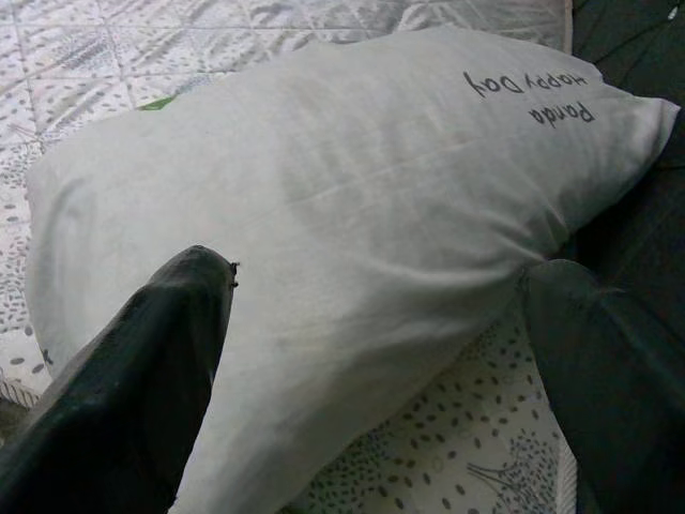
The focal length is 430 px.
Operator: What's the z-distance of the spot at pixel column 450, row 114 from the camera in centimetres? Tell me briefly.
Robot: About 33.3 cm.
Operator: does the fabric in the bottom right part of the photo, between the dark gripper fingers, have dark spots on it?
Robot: yes, it does
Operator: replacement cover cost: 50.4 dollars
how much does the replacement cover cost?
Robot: 50.4 dollars
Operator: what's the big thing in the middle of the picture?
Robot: a white pillow
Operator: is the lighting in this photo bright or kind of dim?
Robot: kind of dim
